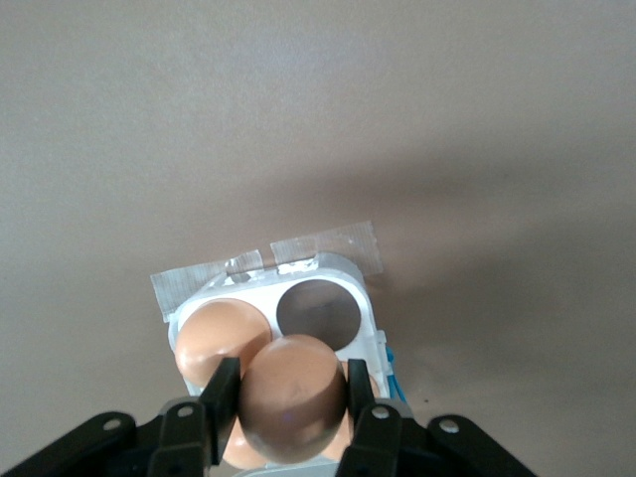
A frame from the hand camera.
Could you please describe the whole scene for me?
A black two-fingered gripper is holding a brownish, egg-shaped object above a white holder with round openings. Other similar objects sit in the holder, while one opening is empty. The holder is taped along its far edge to a plain greyish-beige surface, with soft shadows to the right.

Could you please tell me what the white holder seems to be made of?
It looks like plastic.

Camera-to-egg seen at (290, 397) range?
13.4 centimetres.

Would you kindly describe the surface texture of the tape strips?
Finely ribbed or woven-looking.

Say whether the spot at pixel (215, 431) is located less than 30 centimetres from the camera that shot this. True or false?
True.

